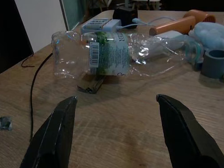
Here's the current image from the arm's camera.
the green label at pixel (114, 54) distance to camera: 222 mm
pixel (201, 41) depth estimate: 293 mm
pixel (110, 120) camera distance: 194 mm
